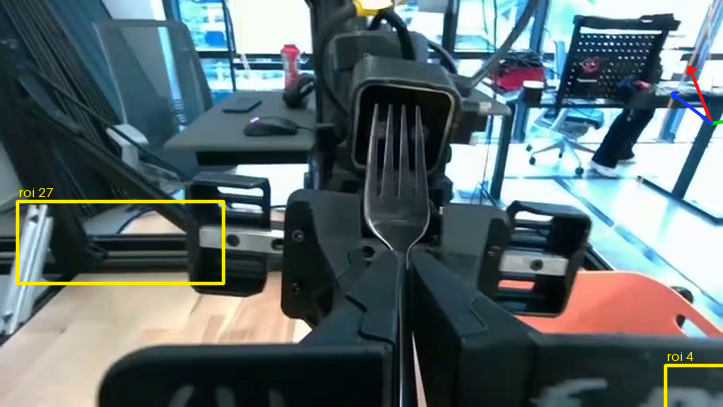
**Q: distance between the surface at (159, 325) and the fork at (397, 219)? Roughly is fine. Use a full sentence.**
Between the surface at (159, 325) and the fork at (397, 219), the distance is 16 inches.

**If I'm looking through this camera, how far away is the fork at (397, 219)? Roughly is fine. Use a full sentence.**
The picture puts the fork at (397, 219) at a depth of 6 inches.

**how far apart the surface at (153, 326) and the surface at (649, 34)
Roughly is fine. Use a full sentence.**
The Euclidean distance from the surface at (153, 326) to the surface at (649, 34) measures 94 inches.

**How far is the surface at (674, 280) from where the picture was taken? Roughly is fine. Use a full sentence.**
Relative to the camera, the surface at (674, 280) sits at a depth of 74 inches.

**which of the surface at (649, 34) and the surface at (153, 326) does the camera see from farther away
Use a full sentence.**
Of the surface at (649, 34) and the surface at (153, 326), the one farther from the camera is the surface at (649, 34).

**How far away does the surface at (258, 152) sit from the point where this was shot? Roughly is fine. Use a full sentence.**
In camera coordinates, the surface at (258, 152) has a depth of 33 inches.

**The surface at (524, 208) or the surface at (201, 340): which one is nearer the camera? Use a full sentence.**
Of the surface at (201, 340) and the surface at (524, 208), the one nearer the lens is the surface at (524, 208).

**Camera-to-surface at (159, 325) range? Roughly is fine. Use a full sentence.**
The distance from the camera to the surface at (159, 325) is 17 inches.

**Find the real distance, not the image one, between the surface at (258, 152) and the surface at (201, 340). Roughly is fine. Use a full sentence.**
Measured in 3D, the distance from the surface at (258, 152) to the surface at (201, 340) is 20 inches.

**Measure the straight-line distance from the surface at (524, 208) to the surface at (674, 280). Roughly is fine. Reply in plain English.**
Straight-line distance, the surface at (524, 208) to the surface at (674, 280): 92 inches.

